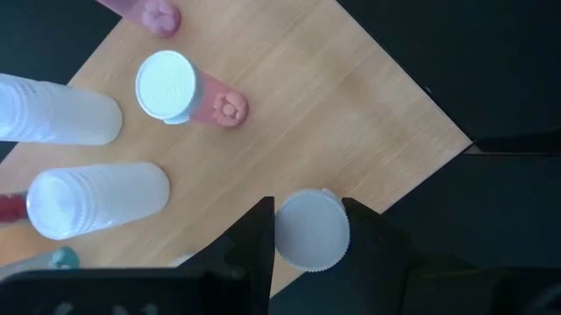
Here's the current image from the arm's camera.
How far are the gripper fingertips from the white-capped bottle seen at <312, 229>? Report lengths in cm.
2.0

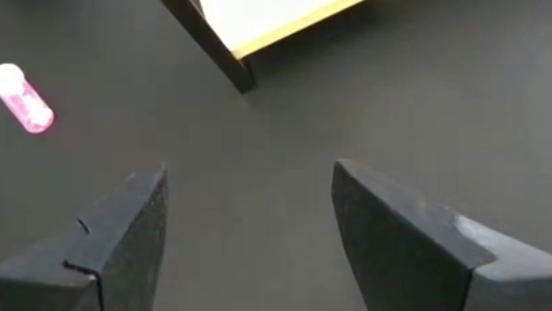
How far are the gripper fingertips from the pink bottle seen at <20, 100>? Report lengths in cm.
27.6

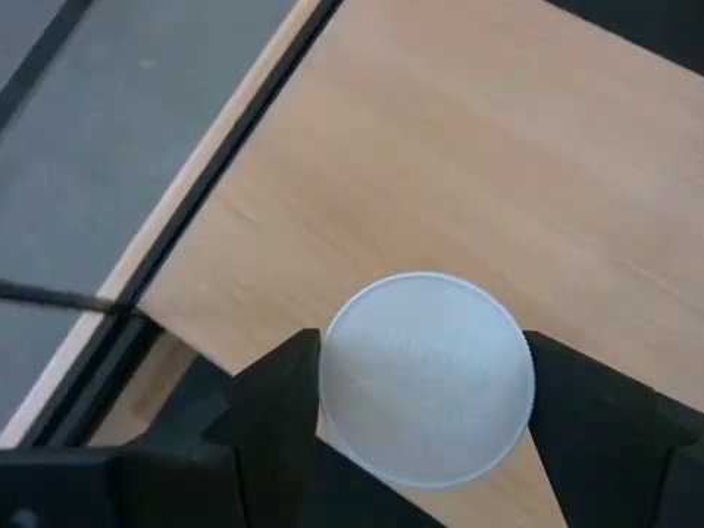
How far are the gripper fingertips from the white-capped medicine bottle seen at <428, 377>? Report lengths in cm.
1.4

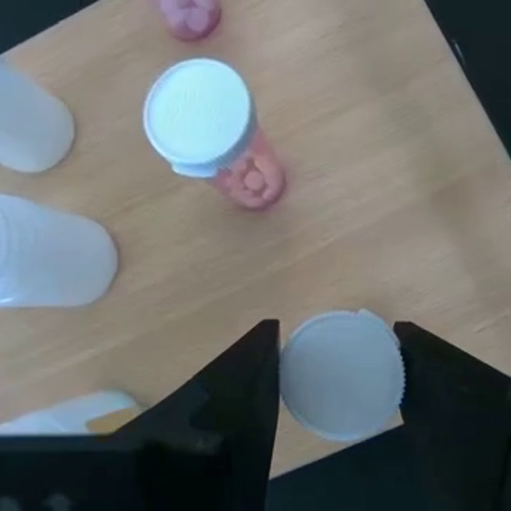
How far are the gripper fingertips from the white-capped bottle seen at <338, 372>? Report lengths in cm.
1.4

